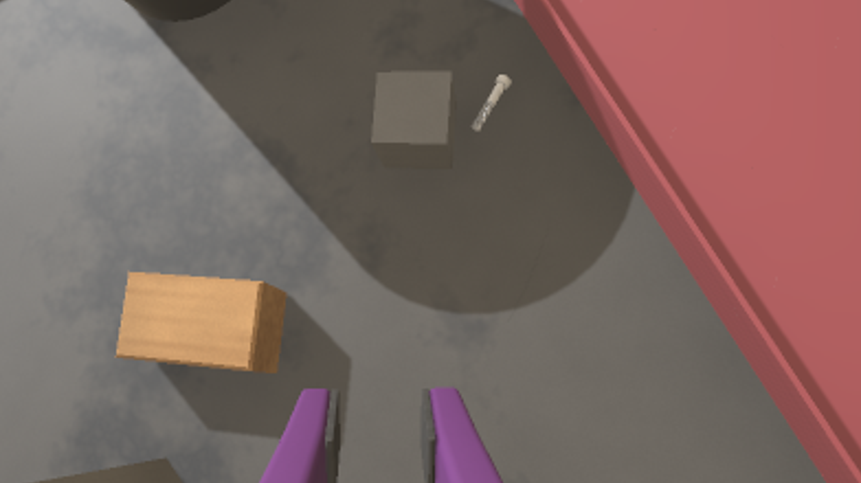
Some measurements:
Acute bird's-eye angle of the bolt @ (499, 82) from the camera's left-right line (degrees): 60
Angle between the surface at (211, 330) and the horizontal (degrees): 0
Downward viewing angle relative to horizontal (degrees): 76
